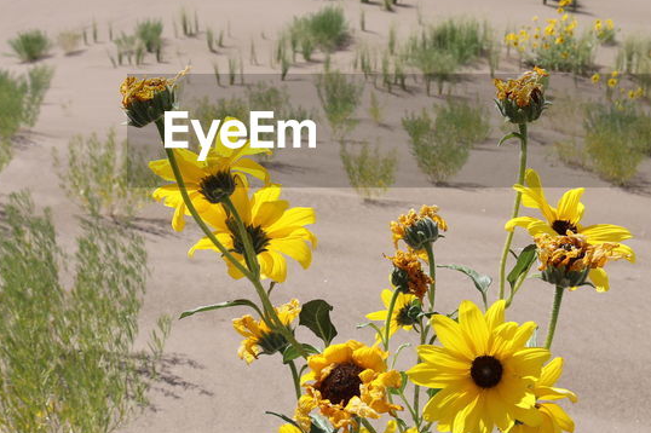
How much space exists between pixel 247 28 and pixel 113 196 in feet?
25.0

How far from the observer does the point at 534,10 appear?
12540 mm

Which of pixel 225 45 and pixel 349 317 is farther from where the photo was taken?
pixel 225 45

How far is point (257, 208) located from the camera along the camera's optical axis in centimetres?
108

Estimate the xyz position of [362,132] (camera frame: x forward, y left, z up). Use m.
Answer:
(7.77, -0.34, 0.78)

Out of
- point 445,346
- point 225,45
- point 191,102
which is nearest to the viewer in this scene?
point 445,346

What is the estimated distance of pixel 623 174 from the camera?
6256 mm

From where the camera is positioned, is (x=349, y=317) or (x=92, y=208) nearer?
(x=349, y=317)

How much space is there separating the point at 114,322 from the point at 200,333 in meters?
0.59

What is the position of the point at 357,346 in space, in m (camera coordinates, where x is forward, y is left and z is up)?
(1.00, -0.04, -0.15)

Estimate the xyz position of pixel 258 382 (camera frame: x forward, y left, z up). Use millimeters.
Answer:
(3207, 243, -601)

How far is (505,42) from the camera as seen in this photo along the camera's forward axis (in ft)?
33.7

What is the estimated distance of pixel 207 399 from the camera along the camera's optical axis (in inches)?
121

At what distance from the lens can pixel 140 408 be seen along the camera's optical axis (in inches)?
118

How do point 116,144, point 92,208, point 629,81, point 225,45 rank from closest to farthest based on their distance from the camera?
point 92,208
point 116,144
point 629,81
point 225,45

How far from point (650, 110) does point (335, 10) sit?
455 centimetres

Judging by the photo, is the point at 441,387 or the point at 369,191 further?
the point at 369,191

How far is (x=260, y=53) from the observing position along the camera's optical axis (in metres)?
11.2

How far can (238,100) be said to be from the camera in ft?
25.6

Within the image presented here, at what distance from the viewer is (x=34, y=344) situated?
2.59m

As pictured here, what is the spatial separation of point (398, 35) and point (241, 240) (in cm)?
1057

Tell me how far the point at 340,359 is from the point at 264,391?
221 centimetres

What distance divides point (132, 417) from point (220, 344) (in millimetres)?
665
